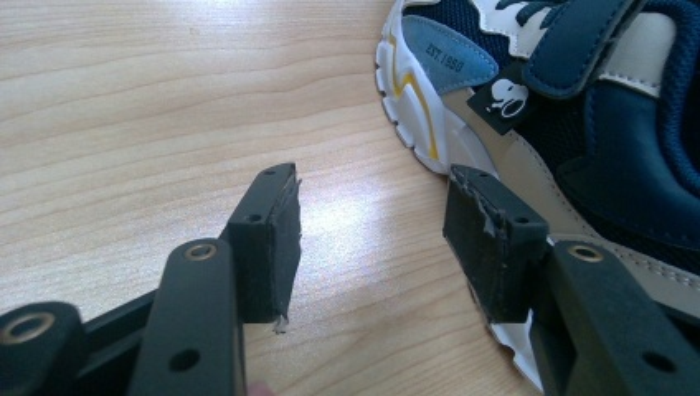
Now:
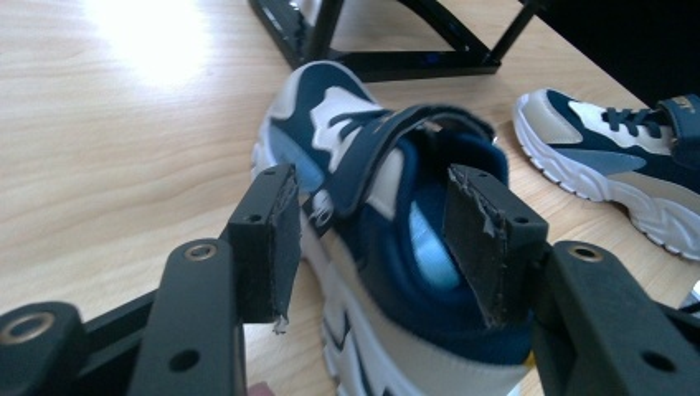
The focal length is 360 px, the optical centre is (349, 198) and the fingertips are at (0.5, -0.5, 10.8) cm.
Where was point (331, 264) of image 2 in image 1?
[497, 175]
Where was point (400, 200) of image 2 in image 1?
[674, 72]
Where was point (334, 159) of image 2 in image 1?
[513, 43]
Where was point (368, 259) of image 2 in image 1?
[593, 156]
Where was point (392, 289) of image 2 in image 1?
[632, 192]
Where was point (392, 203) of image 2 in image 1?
[654, 78]
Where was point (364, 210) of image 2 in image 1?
[589, 93]
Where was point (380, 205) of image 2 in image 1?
[628, 82]
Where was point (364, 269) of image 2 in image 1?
[577, 171]
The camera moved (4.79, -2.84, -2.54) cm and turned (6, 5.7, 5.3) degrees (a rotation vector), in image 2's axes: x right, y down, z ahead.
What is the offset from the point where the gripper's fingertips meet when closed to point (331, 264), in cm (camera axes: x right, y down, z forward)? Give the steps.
Same point in image 1: (497, 175)
Lens distortion: small
Without the rotation = (497, 175) rotated by (-6, -5.7, -5.3) degrees = (455, 201)
Parallax in x = 455 - 331 = 124 px
Pixels from centre = 455 - 349 = 106 px
Depth = (focal length × move right - pixels from centre × move ahead) / parallax = (360 × 4.79 - 106 × (-2.54)) / 124 = (1724.4 - (-269.24)) / 124 = 1993.64 / 124 = 16.1 cm
Right of the camera = (x - centre x) × depth / focal length = (331 - 349) × 16.1 / 360 = -0.8 cm
Down from the camera = (y - centre y) × depth / focal length = (264 - 198) × 16.1 / 360 = 3.0 cm
Offset = (right, down, depth) - fingertips = (-0.8, 3.0, 16.1) - (0.5, -0.5, 10.8) = (-1.3, 3.5, 5.3) cm
Would the fingertips close on that exact spot? no
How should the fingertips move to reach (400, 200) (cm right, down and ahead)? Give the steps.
Same point in image 1: (674, 72)
Lens distortion: small
Without the rotation = (674, 72) rotated by (-6, -5.7, -5.3) degrees = (596, 96)
Parallax in x = 596 - 400 = 196 px
Pixels from centre = 596 - 349 = 247 px
Depth = (focal length × move right - pixels from centre × move ahead) / parallax = (360 × 4.79 - 247 × (-2.54)) / 196 = (1724.4 - (-627.38)) / 196 = 2351.78 / 196 = 12.0 cm
Right of the camera = (x - centre x) × depth / focal length = (400 - 349) × 12.0 / 360 = 1.7 cm
Down from the camera = (y - centre y) × depth / focal length = (200 - 198) × 12.0 / 360 = 0.1 cm
Offset = (right, down, depth) - fingertips = (1.7, 0.1, 12.0) - (0.5, -0.5, 10.8) = (1.2, 0.6, 1.2) cm
Would the fingertips close on that exact spot? maybe
